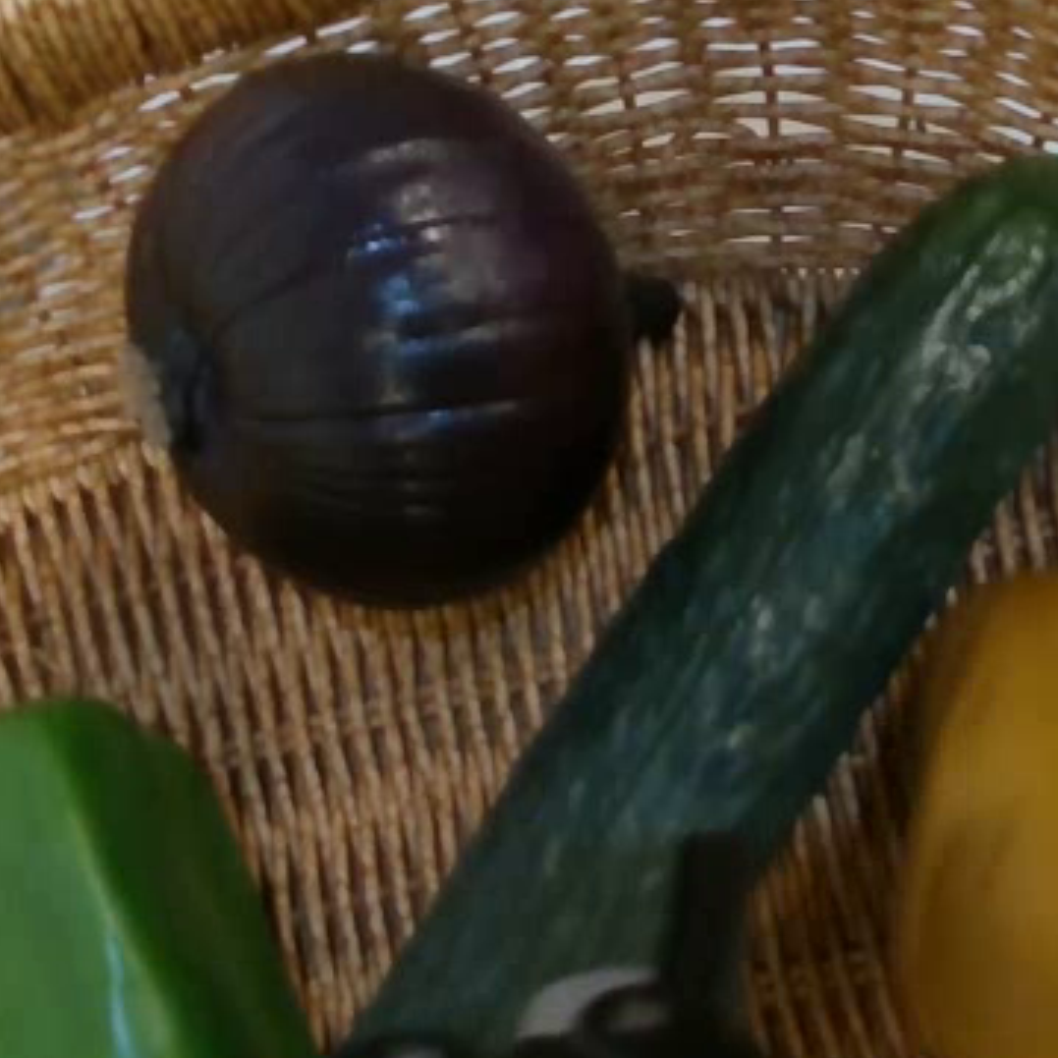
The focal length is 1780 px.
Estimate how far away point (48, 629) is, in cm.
31.4
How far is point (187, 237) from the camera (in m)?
0.25
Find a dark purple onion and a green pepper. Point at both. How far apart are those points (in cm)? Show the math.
Dark purple onion: at (381, 322), depth ≈ 24.0 cm
Green pepper: at (45, 1012), depth ≈ 23.7 cm
Difference across the image ≈ 10.1 cm
Depth difference = 24.0 - 23.7 = 0.3 cm
Total distance = √(difference across the image² + depth difference²) = √(10.1² + 0.3²) = 10.1 cm
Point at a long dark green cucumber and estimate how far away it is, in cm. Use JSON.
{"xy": [779, 584], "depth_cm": 25.2}
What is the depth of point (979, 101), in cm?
28.2
